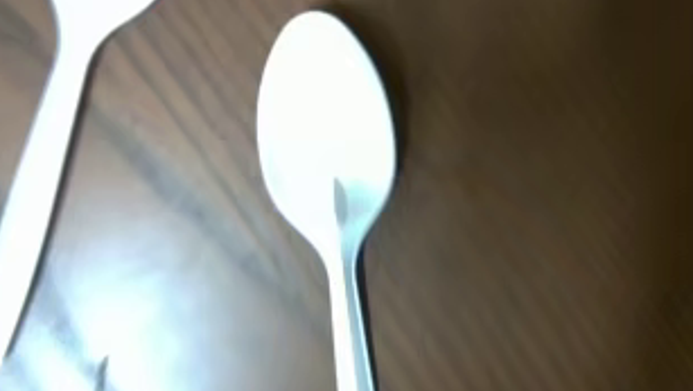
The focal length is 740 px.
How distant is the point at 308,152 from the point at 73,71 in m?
0.071

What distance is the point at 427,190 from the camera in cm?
21.9

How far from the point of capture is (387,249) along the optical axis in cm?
22.1

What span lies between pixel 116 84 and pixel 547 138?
12.6 cm

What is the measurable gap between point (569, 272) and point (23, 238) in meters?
0.165

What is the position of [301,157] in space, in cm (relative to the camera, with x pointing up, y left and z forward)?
(1.1, 1.3, 21.1)

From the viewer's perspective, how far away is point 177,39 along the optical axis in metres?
0.213

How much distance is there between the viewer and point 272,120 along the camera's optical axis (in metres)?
0.210

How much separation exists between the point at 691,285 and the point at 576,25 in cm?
8.6

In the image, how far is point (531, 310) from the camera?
0.733ft

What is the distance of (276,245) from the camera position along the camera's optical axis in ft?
0.723

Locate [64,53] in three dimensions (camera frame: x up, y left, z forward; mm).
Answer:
(40, 80, 211)

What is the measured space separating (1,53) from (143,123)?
44 millimetres

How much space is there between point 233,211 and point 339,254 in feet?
0.112

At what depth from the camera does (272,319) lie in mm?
223

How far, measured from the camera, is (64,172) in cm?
21.8

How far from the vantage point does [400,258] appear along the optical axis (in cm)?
22.1

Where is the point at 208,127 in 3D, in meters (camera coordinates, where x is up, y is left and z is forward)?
(0.019, 0.040, 0.216)
